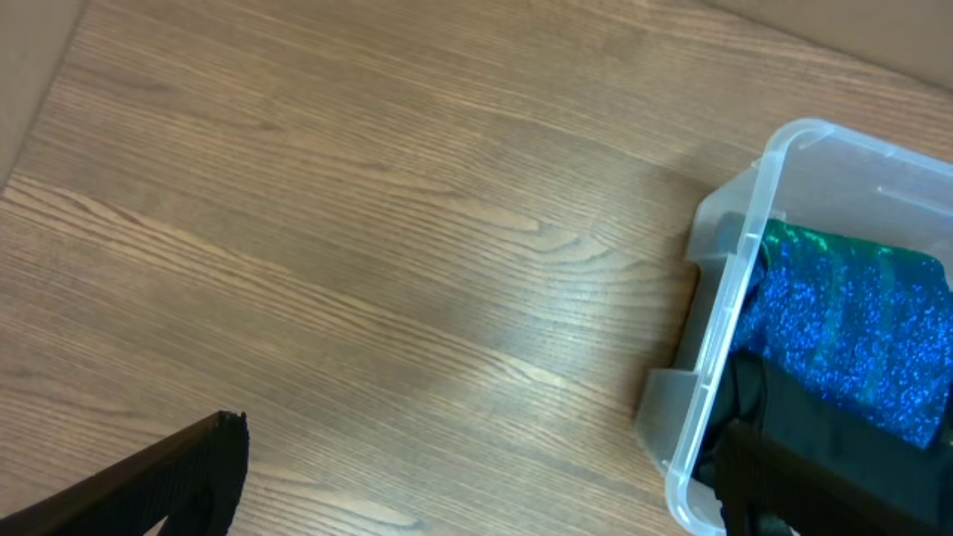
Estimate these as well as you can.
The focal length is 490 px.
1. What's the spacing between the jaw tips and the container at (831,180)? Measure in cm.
38.7 cm.
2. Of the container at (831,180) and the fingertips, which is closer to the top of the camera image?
The container at (831,180).
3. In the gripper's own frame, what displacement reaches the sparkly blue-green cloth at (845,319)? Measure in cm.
Right by 28.8 cm, down by 12.9 cm and forward by 25.2 cm.
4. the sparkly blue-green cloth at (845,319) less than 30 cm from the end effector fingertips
Nope.
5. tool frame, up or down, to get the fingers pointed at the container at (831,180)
Down.
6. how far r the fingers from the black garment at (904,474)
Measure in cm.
42.1 cm.
